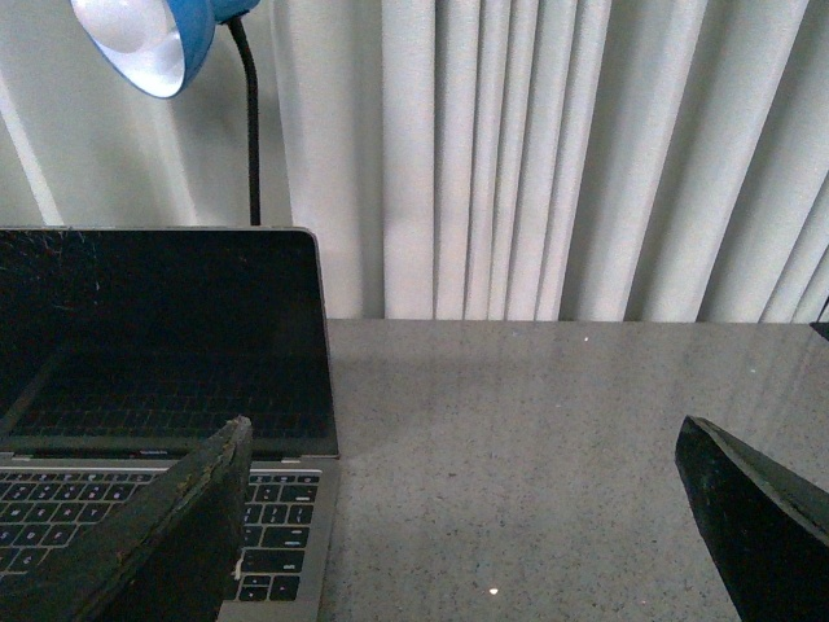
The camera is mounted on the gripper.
[request] Along the approach direction, how far is the black stem at (253, 131) past the fingertips?
[reply] 401mm
[request] How much do the fingers need to go left or right to get in line with the black stem at (253, 131)?
[reply] 153mm left
[request] how far ahead along the gripper direction is the blue shade at (161, 39)
[reply] 326mm
[request] Which way is the blue shade at (161, 39) from the gripper, left or right?
[reply] left
